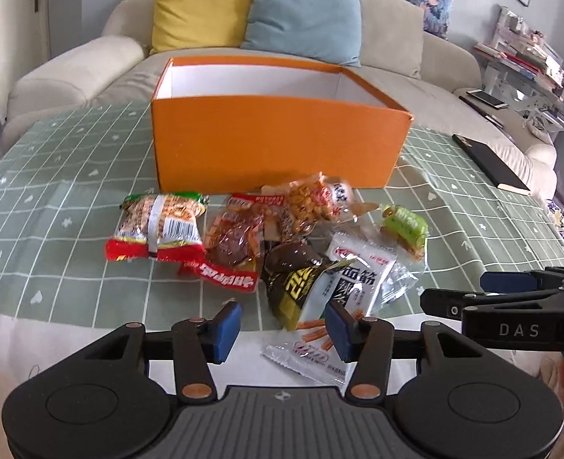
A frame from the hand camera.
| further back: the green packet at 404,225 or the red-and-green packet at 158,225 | The green packet |
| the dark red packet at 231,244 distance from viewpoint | 25.4 cm |
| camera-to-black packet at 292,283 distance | 21.4 cm |
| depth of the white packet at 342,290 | 22.9 cm |
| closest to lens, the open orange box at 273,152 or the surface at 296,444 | The surface at 296,444 |
